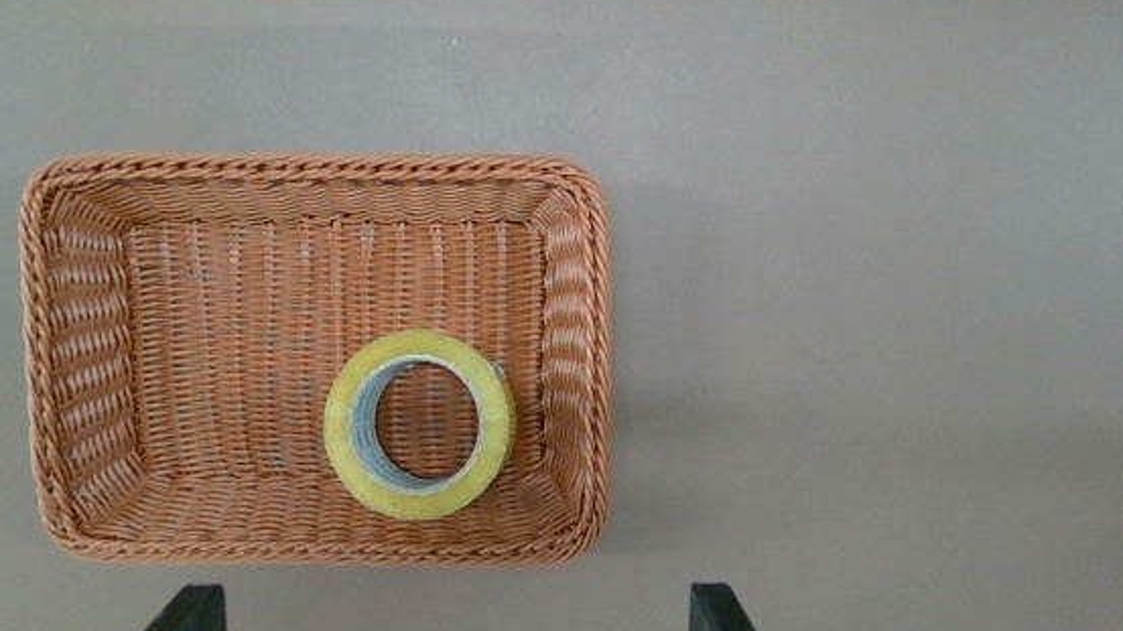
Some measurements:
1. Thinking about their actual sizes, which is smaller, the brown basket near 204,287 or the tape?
the tape
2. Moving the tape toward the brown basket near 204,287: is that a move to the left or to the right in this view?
left
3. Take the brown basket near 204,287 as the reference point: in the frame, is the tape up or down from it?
down
